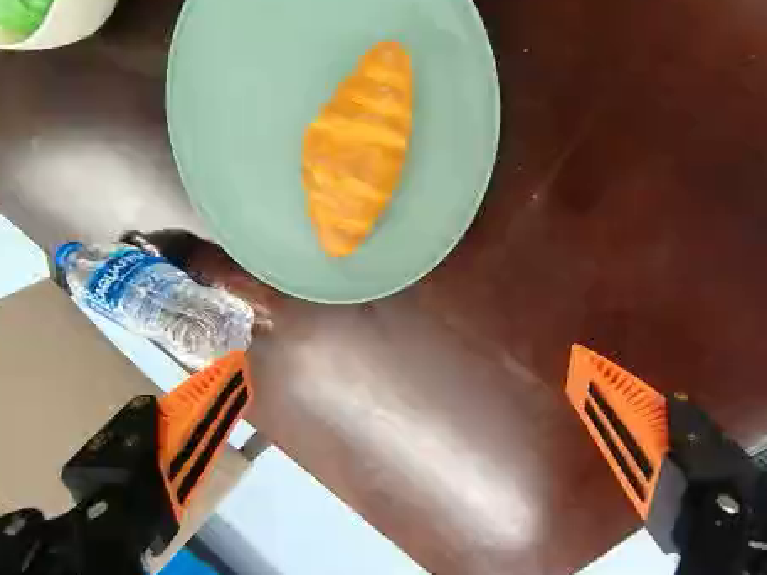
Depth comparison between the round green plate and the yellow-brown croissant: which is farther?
the round green plate
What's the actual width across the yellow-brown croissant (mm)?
66 mm
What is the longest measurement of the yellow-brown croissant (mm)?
138 mm
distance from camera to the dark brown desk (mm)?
227 mm
